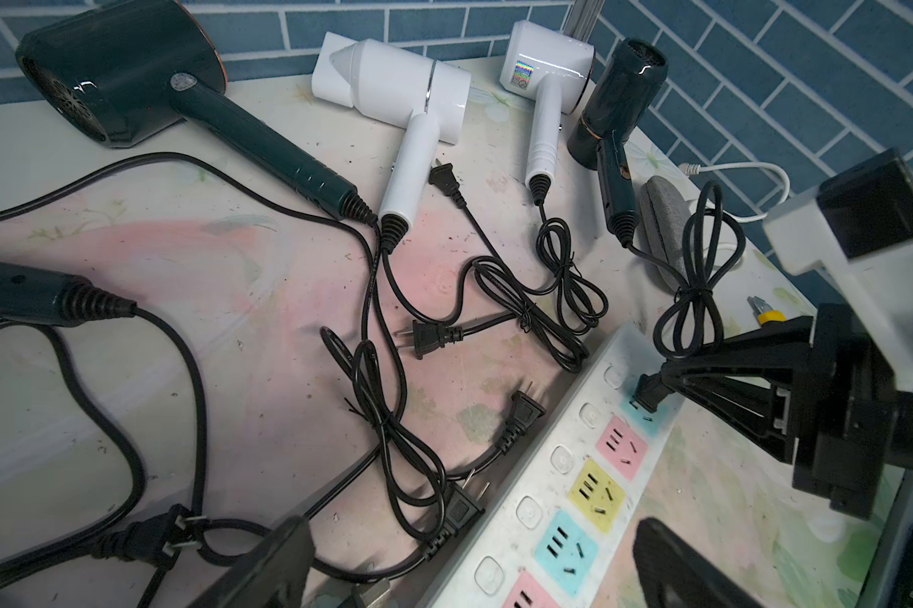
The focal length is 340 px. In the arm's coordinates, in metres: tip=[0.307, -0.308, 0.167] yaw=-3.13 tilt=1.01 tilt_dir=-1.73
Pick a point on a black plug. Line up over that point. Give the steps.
Black plug: at (644, 398)
Going straight down, the gripper lands at: (413, 528)
Gap right in the picture ≈ 0.167 m
Gap up in the picture ≈ 0.082 m
Picture right, in the arm's axes = (cos(yaw), sin(yaw)) = (cos(-3.13), sin(-3.13)) = (-1.000, -0.012)
Picture up, in the arm's axes = (-sin(yaw), cos(yaw)) = (0.012, -1.000)
Move = gap right × picture right + gap up × picture up = 0.167 × (-1.000, -0.012) + 0.082 × (0.012, -1.000) = (-0.166, -0.084) m
Goal = tip + move = (0.307, -0.308) + (-0.166, -0.084) = (0.141, -0.392) m
Length of the move = √((-0.166)² + (-0.084)²) = 0.186 m
Lined up before the move (within 0.02 m)? 0.186 ≥ 0.02, so no
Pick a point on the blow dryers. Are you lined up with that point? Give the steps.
Blow dryers: at (400, 89)
Going straight down, the gripper lands at: (413, 528)
Gap right in the picture ≈ -0.050 m
Gap up in the picture ≈ 0.351 m
Picture right, in the arm's axes = (cos(yaw), sin(yaw)) = (cos(-3.13), sin(-3.13)) = (-1.000, -0.012)
Picture up, in the arm's axes = (-sin(yaw), cos(yaw)) = (0.012, -1.000)
Move = gap right × picture right + gap up × picture up = -0.050 × (-1.000, -0.012) + 0.351 × (0.012, -1.000) = (0.054, -0.350) m
Goal = tip + move = (0.307, -0.308) + (0.054, -0.350) = (0.361, -0.658) m
Length of the move = √(0.054² + (-0.350)²) = 0.354 m
Lined up (within 0.02 m)? 0.354 ≥ 0.02, so no
